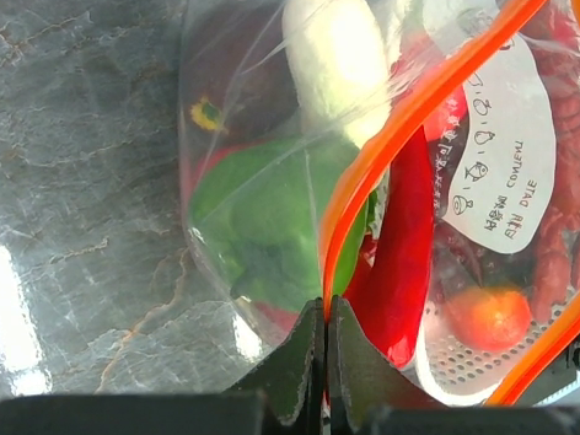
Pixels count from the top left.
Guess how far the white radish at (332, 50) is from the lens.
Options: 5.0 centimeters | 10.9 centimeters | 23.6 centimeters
23.6 centimeters
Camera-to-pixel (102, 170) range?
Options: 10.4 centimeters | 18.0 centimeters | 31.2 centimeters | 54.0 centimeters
31.2 centimeters
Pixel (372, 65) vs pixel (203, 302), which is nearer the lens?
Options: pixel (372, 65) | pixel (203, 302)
pixel (372, 65)
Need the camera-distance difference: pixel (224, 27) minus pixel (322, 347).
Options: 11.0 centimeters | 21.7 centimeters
21.7 centimeters
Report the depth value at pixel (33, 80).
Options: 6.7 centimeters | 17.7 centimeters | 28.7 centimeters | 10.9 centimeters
28.7 centimeters
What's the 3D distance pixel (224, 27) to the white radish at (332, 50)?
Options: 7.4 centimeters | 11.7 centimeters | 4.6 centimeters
11.7 centimeters
